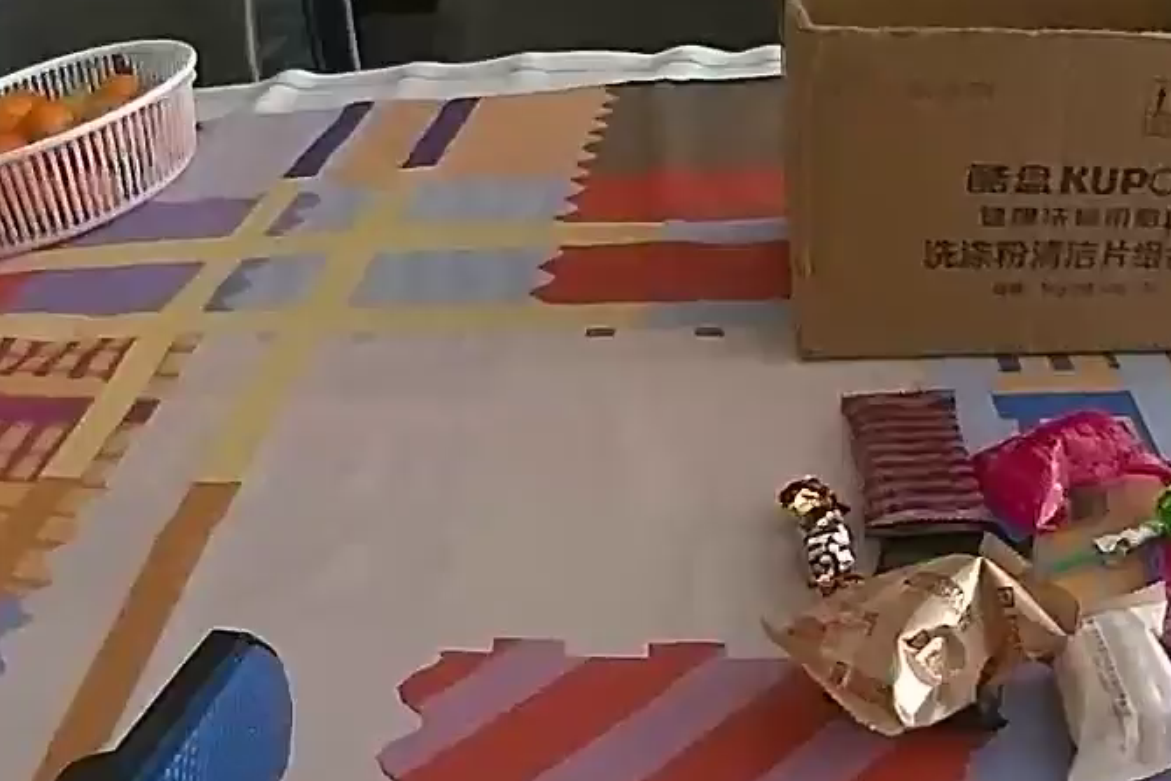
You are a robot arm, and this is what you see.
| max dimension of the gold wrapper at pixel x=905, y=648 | 6 centimeters |
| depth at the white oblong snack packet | 28 centimeters |
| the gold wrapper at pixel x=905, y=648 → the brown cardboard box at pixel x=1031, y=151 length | 22 centimeters |
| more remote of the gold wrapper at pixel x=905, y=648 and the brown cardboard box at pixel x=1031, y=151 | the brown cardboard box |
